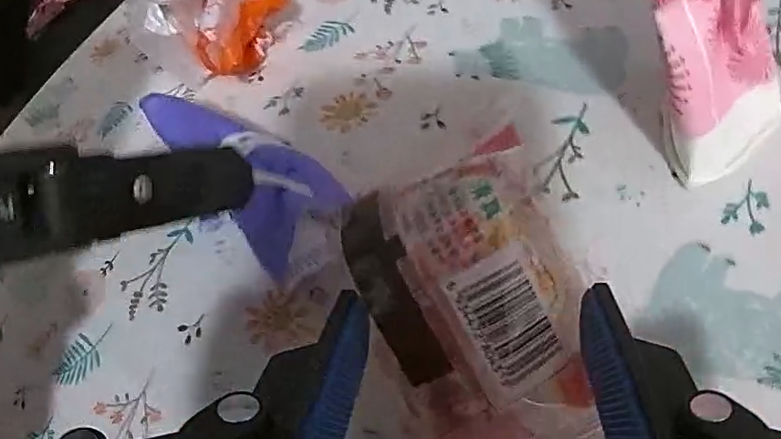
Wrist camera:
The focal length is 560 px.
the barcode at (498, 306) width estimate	1.5 cm.
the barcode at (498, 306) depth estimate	10.3 cm.
